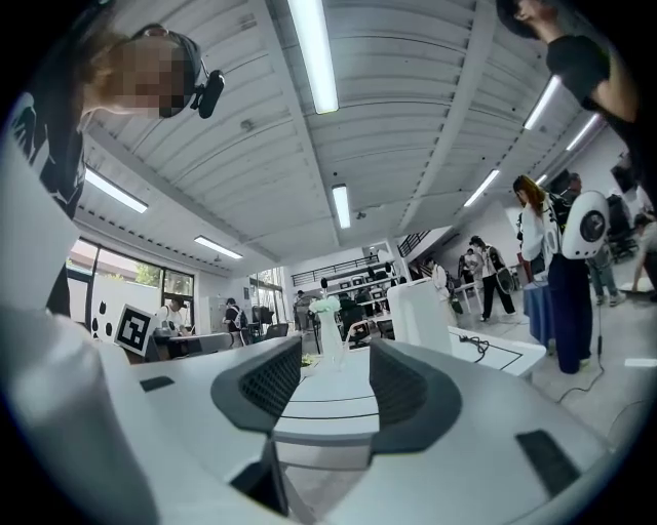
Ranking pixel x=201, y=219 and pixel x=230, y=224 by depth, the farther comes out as pixel x=230, y=224.
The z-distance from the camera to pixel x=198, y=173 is 5 feet.
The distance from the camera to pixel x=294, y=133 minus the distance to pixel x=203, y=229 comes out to -4 feet.
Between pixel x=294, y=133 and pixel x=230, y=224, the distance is 7 feet.
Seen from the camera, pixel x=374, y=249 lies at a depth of 15 feet.
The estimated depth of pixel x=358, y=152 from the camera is 6 feet.
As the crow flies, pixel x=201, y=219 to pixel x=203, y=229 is 2 feet.
